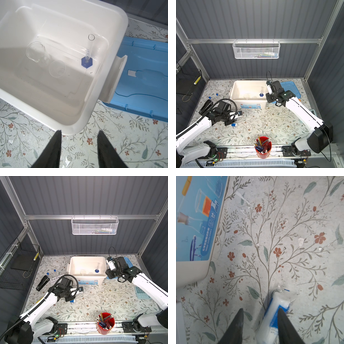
The point at (34, 131) is at a depth of 29.5 cm.
The measuring cylinder at (87, 56) is at a depth of 28.9 cm.
The blue lid at (160, 81) is at a depth of 32.2 cm.
The point at (42, 15) is at a depth of 27.5 cm.
The point at (47, 90) is at a depth of 31.9 cm.
